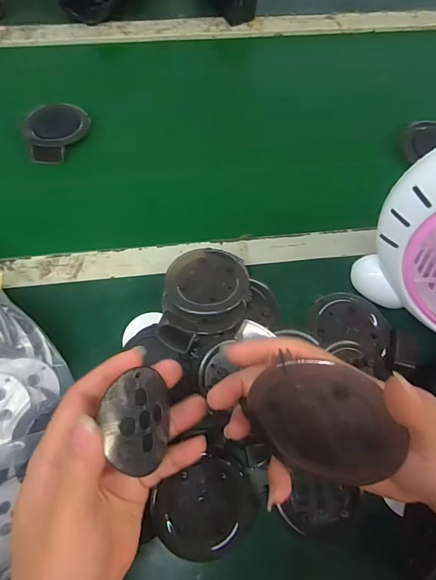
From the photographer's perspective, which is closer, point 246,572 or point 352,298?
point 246,572

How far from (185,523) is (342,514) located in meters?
0.14

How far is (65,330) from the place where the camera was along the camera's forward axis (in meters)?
0.43

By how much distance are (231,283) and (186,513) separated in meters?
0.22

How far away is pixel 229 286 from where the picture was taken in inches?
16.97

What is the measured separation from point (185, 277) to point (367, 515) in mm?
287

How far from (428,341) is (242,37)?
0.57m

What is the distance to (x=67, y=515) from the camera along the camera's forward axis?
21.1 centimetres

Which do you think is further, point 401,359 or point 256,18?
point 256,18

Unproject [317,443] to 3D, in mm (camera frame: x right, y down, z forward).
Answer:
(61, 94, 248)

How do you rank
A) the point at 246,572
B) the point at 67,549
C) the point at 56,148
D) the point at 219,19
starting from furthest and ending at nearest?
the point at 219,19, the point at 56,148, the point at 246,572, the point at 67,549

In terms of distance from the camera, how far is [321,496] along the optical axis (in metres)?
0.38

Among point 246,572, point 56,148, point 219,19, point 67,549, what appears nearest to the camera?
point 67,549

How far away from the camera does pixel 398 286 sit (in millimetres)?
414

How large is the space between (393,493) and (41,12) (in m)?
0.88

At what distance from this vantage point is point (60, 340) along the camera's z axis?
42.2 cm

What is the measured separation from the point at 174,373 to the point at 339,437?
0.11 m

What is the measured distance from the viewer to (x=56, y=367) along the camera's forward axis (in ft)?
1.28

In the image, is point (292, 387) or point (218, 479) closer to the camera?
point (292, 387)

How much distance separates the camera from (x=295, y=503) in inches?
15.01

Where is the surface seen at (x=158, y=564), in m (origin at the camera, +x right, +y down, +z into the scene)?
(-0.052, 0.241, 0.358)

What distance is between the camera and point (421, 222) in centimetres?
34.8

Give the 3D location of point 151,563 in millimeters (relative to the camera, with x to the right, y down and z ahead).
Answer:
(-58, 239, 357)
